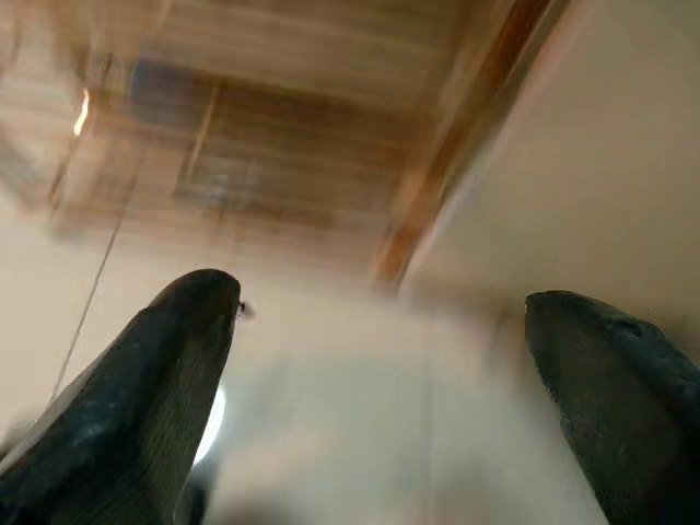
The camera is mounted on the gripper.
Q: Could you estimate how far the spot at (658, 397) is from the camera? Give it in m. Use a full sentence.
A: The z-distance from the camera to the spot at (658, 397) is 0.062 m.
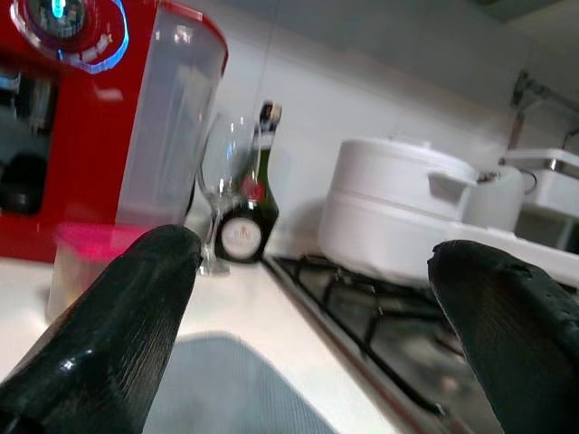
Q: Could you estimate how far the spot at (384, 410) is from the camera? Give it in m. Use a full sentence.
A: The z-distance from the camera to the spot at (384, 410) is 0.251 m.
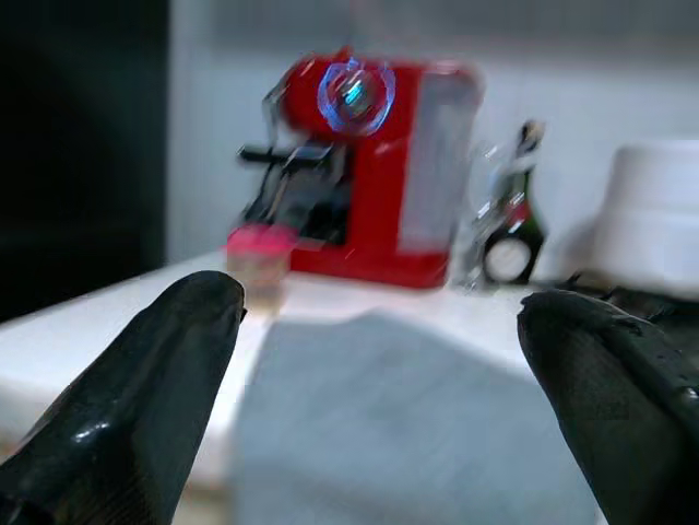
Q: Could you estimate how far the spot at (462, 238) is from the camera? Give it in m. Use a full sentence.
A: The z-distance from the camera to the spot at (462, 238) is 0.672 m.
